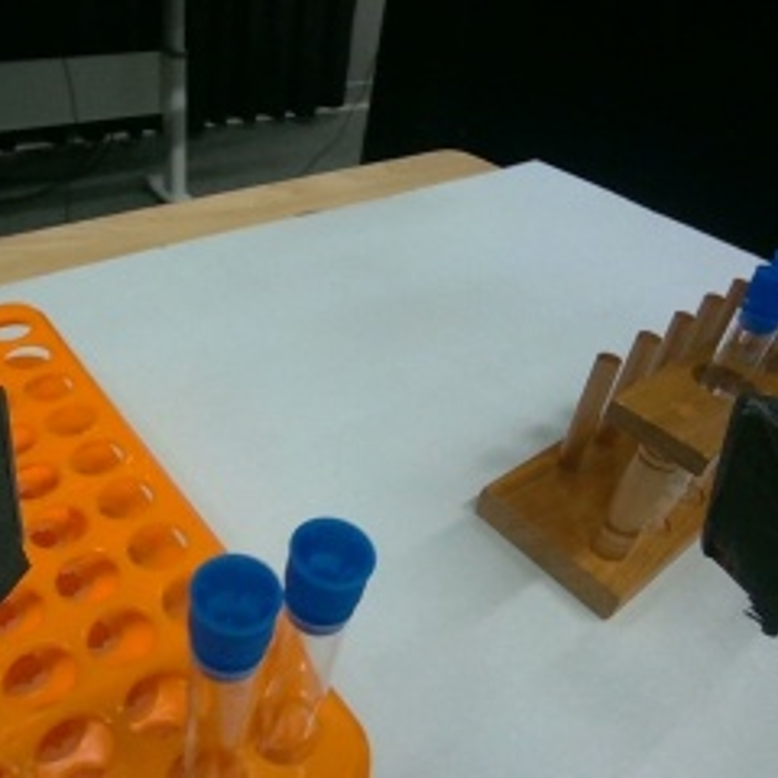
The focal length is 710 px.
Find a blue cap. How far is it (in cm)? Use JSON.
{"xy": [332, 562], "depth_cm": 13.1}
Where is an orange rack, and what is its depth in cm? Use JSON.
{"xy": [63, 698], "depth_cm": 17.7}
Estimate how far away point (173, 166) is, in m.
1.881
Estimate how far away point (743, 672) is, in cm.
25.5
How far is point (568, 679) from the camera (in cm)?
24.6
